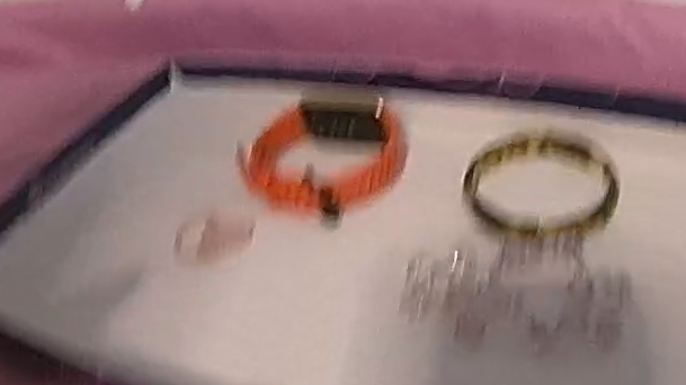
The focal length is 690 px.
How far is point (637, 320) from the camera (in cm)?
20.5
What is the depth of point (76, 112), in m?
0.417
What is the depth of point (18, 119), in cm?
43.8
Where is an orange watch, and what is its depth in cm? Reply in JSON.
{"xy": [333, 122], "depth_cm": 30.7}
